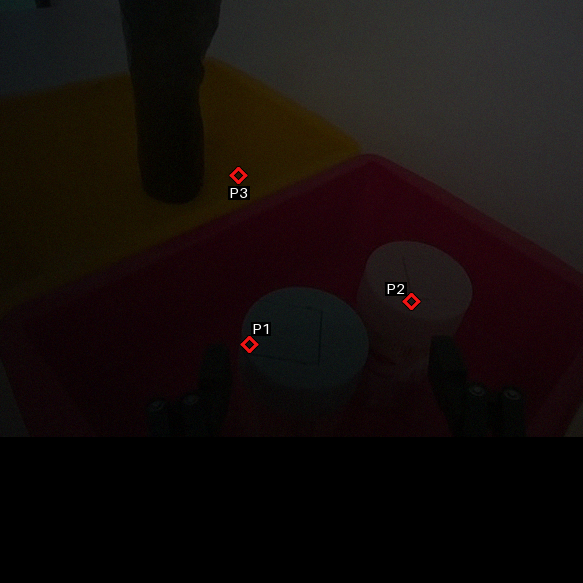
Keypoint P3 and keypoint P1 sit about 22.2 cm from each other.
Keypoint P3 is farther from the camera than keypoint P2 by 19.0 cm.
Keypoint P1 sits 15.4 cm from the camera.
